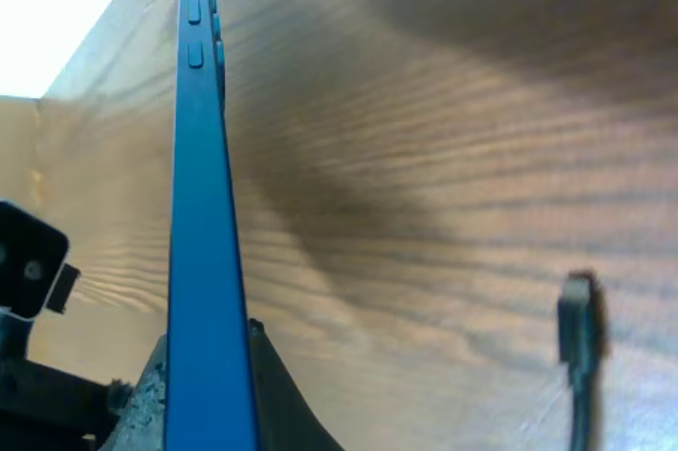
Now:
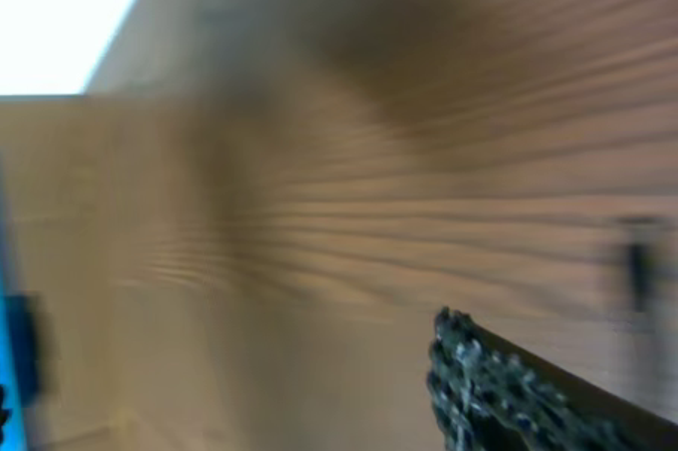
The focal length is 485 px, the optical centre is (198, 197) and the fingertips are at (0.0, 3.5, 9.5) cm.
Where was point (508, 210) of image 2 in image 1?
[456, 256]
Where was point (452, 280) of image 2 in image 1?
[396, 321]
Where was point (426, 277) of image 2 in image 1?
[372, 316]
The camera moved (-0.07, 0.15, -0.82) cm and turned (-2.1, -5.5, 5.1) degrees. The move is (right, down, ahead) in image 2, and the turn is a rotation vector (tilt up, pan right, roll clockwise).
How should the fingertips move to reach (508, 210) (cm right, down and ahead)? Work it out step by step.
Match in image 1: (456, 256)
Lens distortion: small, but the shift is too small to rely on once the turn is undone
Estimated depth ≈ 19.6 cm
Right of the camera ≈ 12.7 cm
Down from the camera ≈ 0.5 cm
From the fingertips = (right, down, depth) - fingertips = (12.7, 0.5, 19.6) - (0.0, 3.5, 9.5) = (12.7, -3.0, 10.1) cm
Between the fingers? no
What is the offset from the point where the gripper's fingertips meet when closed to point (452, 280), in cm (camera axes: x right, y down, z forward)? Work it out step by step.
Match in image 1: (396, 321)
Lens distortion: small
With the camera's turn undone = (396, 321) rotated by (2.1, 5.5, -5.1) degrees = (461, 287)
Shift in x = 461 - 452 = 9 px, too small to triangulate
Estimated depth ≈ 22.3 cm
Right of the camera = (x - centre x) × depth / focal length = (452 - 198) × 22.3 / 485 = 11.7 cm
Down from the camera = (y - centre y) × depth / focal length = (280 - 197) × 22.3 / 485 = 3.8 cm
From the fingertips = (right, down, depth) - fingertips = (11.7, 3.8, 22.3) - (0.0, 3.5, 9.5) = (11.7, 0.3, 12.8) cm
Between the fingers? no
